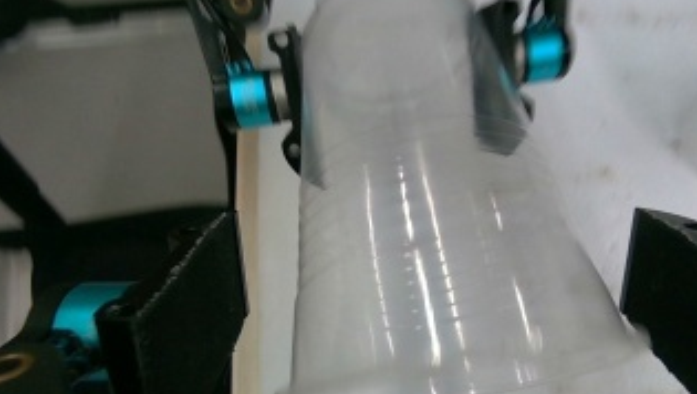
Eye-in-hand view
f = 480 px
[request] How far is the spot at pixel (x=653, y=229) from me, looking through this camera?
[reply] 8.6 cm
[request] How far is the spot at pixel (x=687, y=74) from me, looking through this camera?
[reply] 32.3 cm
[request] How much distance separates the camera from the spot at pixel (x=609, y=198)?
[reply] 27.4 cm
